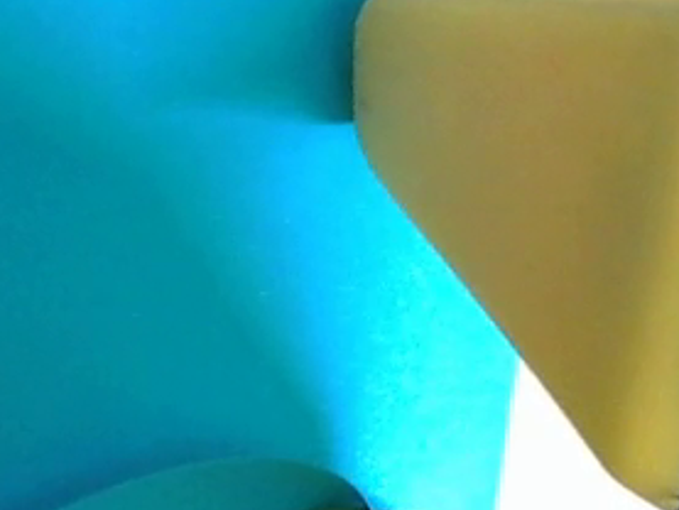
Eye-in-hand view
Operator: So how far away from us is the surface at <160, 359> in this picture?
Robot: 0.077 m
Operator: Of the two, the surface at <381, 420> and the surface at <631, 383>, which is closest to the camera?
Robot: the surface at <631, 383>
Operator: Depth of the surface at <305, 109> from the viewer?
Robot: 0.079 m
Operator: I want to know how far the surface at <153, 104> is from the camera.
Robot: 0.069 m
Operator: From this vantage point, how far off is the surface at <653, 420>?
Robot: 0.061 m
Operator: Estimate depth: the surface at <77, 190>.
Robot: 0.067 m
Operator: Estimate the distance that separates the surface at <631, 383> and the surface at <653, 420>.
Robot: 0.003 m
